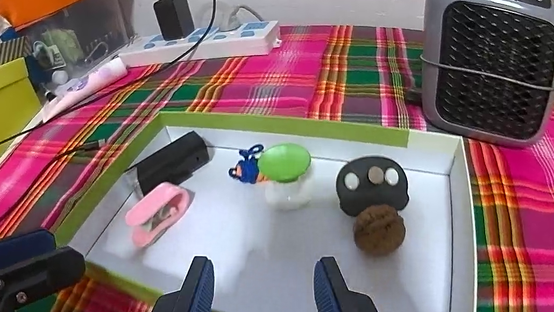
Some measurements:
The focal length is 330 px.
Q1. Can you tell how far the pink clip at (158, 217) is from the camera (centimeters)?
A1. 21.1 cm from the camera.

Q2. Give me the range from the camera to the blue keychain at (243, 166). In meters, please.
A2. About 0.225 m from the camera.

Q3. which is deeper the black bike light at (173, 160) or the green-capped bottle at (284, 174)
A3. The black bike light is farther.

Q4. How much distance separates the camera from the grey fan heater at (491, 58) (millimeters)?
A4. 179 mm, roughly.

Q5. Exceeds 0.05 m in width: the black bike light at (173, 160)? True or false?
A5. false

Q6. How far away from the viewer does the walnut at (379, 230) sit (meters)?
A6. The depth is 0.167 m.

